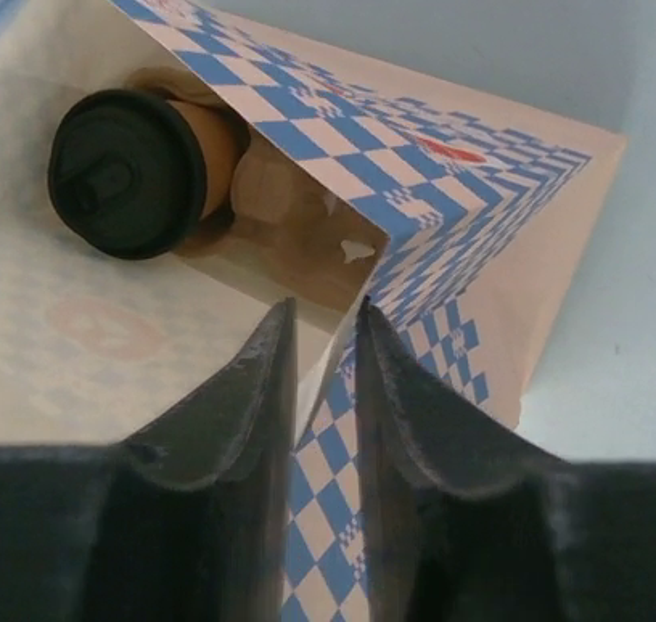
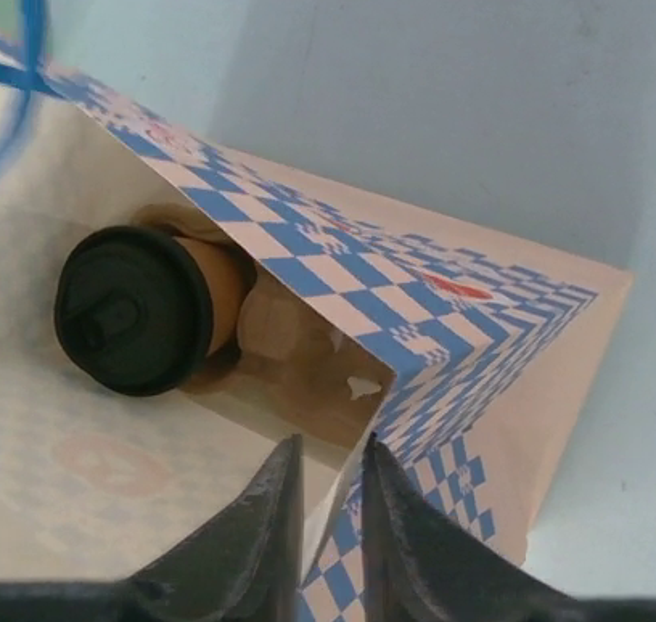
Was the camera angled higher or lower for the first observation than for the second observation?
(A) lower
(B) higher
(A) lower
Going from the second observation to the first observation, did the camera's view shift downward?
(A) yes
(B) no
(A) yes
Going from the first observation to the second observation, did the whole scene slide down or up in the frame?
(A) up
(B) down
(B) down
